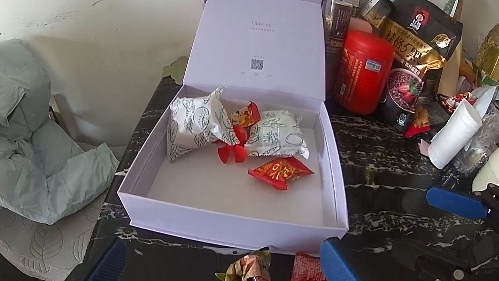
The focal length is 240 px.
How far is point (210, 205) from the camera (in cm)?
28.1
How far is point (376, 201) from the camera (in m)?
0.286
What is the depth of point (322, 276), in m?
0.216
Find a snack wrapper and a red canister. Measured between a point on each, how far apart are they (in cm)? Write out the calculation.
Snack wrapper: at (197, 122), depth ≈ 28.7 cm
Red canister: at (369, 56), depth ≈ 33.9 cm
Difference across the image ≈ 31.8 cm
Depth difference = 33.9 − 28.7 = 5.2 cm
Distance = √(difference across the image² + depth difference²) = √(31.8² + 5.2²) = 32.2 cm
